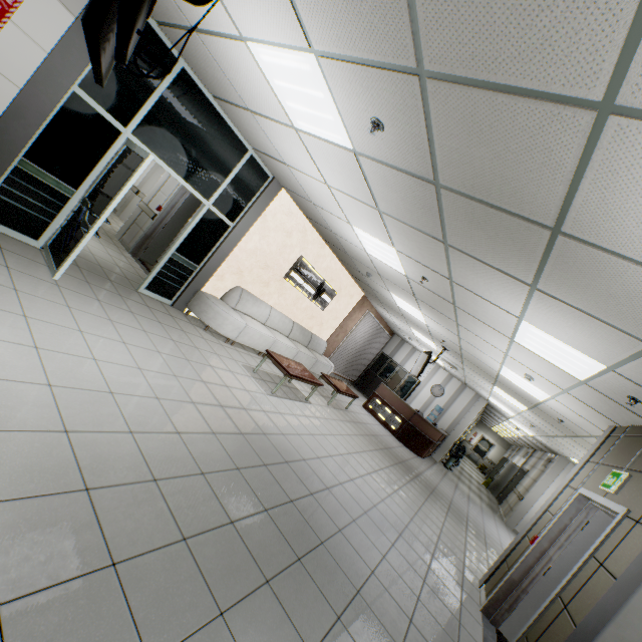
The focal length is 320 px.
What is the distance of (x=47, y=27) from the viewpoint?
347 centimetres

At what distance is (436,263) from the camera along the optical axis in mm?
4348

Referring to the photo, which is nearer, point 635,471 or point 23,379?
point 23,379

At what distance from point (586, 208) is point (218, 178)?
212 inches

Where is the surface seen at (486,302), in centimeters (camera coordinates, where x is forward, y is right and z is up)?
(432, 222, 25)

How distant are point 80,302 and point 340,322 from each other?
27.7 feet

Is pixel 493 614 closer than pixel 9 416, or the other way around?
pixel 9 416

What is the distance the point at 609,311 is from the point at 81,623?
13.0 ft

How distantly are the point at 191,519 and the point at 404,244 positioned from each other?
4.00 metres

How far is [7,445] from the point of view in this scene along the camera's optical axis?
1.90 metres

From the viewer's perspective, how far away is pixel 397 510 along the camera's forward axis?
17.9 ft

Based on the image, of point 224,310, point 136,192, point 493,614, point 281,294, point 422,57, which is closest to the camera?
point 422,57

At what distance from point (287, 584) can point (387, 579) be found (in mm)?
1599

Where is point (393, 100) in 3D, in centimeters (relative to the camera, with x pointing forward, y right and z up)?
(230, 52, 158)

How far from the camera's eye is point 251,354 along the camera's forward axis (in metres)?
7.51

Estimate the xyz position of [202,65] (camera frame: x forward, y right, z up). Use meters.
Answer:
(4.14, -1.53, 3.29)

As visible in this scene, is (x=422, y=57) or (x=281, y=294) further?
(x=281, y=294)

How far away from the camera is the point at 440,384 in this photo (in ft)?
47.3

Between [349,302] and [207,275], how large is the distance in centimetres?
574

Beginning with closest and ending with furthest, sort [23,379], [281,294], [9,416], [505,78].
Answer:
[505,78], [9,416], [23,379], [281,294]

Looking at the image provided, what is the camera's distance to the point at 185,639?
168cm

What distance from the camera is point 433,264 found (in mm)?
4453

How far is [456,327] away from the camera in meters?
6.58
